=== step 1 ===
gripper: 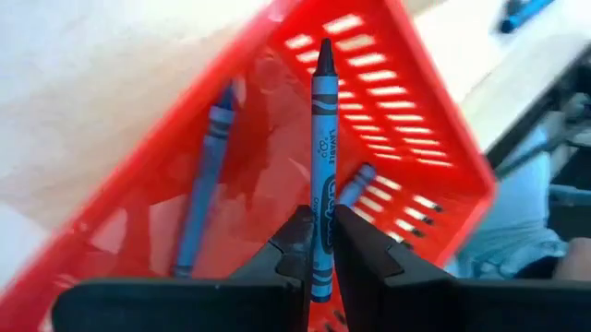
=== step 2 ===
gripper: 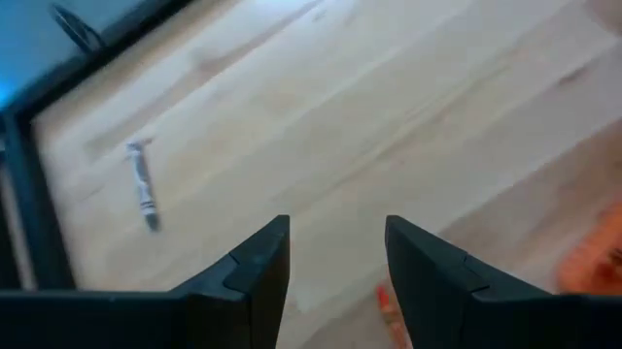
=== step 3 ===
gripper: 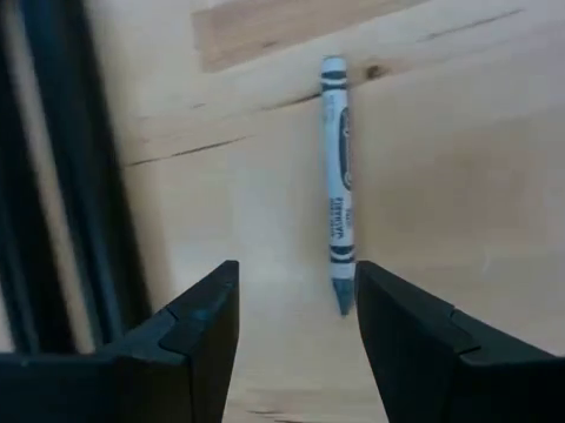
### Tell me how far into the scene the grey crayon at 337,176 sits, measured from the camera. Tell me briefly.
Roughly 0.132 m.

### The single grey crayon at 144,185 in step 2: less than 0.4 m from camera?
yep

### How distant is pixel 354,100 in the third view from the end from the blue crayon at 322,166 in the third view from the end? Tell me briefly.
Somewhere around 0.043 m.

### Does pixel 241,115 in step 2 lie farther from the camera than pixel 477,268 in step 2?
yep

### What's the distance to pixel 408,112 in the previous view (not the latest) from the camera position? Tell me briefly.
Its depth is about 0.243 m.

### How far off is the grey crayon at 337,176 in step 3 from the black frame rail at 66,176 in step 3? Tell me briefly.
Straight line: 0.118 m.

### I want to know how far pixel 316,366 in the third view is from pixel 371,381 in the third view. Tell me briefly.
Best guess: 0.021 m.

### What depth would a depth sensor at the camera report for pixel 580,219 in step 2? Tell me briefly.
About 0.199 m.

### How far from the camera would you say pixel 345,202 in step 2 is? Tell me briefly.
It's 0.239 m away.

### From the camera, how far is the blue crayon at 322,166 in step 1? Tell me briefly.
That's 0.093 m.

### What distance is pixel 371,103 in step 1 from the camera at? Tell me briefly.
Around 0.116 m.

